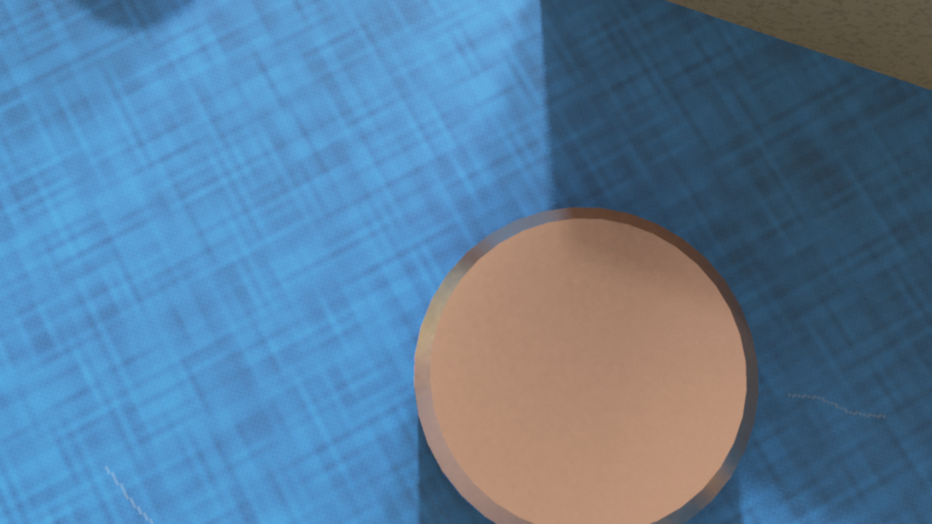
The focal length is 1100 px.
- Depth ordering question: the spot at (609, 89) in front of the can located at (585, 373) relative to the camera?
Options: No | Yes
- No
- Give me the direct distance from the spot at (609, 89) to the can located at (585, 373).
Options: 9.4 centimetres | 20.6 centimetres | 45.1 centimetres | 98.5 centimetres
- 9.4 centimetres
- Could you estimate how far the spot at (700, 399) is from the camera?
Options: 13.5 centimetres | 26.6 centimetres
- 26.6 centimetres
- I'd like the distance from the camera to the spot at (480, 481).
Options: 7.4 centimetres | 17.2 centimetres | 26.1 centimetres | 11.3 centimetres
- 26.1 centimetres
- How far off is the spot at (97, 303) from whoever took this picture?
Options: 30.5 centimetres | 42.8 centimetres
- 30.5 centimetres
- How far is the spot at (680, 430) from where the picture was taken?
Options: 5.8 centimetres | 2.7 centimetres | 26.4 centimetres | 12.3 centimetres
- 26.4 centimetres
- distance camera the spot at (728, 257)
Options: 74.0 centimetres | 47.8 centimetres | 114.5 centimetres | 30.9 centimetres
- 30.9 centimetres
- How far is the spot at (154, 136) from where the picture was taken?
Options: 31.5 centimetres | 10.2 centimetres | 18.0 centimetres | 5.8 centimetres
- 31.5 centimetres
